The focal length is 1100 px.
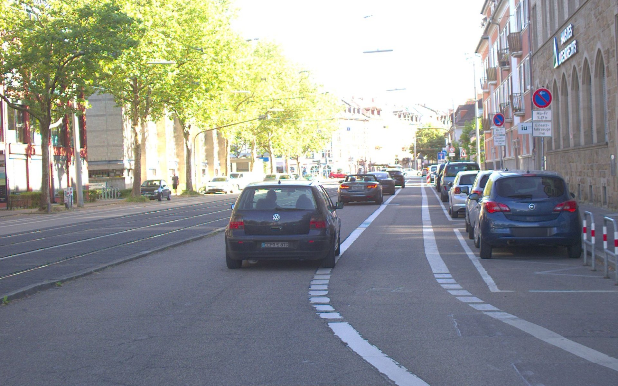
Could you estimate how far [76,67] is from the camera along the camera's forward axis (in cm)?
5427

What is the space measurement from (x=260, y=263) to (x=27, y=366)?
7991 mm

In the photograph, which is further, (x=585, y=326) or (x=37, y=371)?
(x=585, y=326)

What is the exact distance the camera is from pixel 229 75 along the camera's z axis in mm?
71144

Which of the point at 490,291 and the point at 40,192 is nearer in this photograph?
the point at 490,291

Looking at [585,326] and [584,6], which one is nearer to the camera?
[585,326]

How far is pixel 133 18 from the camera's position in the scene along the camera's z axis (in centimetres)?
4925

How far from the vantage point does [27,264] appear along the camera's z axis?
17.3 metres

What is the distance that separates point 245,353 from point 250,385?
1411 mm

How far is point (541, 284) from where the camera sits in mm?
14407

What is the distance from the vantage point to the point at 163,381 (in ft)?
26.3

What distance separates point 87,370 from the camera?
8.46 m

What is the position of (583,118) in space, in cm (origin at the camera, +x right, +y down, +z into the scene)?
(988, -249, 3946)

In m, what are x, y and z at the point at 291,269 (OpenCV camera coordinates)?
(-0.24, 1.22, 16.86)

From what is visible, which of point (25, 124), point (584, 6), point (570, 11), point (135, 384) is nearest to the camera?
point (135, 384)

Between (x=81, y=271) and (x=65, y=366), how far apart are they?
7.57 meters

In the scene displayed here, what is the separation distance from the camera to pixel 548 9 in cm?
4868

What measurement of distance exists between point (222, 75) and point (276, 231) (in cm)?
5570

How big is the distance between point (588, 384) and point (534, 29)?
160 ft

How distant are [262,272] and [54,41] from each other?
36035 mm

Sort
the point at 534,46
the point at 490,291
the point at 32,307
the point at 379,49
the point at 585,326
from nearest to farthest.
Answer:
the point at 585,326 < the point at 32,307 < the point at 490,291 < the point at 534,46 < the point at 379,49

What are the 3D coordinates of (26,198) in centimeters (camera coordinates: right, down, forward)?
(-1492, 51, 5873)

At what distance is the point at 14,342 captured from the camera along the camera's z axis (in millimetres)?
9943
